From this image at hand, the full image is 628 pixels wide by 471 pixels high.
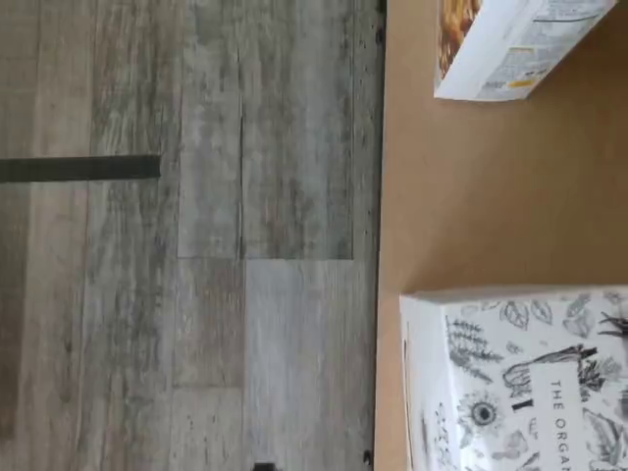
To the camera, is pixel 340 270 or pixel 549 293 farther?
pixel 340 270

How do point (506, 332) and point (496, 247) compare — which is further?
point (496, 247)

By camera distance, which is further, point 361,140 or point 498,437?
point 361,140

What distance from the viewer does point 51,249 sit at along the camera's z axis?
461mm

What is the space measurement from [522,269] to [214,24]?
30.0 cm

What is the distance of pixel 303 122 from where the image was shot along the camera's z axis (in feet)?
1.513

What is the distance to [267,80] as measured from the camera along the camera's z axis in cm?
46.4

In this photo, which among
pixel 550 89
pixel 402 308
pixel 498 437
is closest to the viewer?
pixel 498 437

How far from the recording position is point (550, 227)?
373 mm

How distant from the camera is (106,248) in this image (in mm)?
459

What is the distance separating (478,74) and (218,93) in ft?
0.709

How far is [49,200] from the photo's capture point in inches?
18.28

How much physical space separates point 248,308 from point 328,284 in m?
0.064

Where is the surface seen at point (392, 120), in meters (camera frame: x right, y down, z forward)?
(0.045, -0.082, 0.383)

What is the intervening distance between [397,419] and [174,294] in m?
0.195

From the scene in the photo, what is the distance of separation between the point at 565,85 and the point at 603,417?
0.258 m

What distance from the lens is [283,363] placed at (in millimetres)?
448

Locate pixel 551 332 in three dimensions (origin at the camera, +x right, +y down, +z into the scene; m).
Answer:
(0.073, 0.027, 0.189)

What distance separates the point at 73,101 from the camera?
0.470 metres

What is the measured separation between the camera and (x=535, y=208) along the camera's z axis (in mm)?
374

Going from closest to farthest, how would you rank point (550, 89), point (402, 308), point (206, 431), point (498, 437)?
point (498, 437), point (402, 308), point (550, 89), point (206, 431)

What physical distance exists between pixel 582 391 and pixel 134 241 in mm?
357

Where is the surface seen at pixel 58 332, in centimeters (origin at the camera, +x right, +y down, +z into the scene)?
(-20.2, 6.6, 45.6)
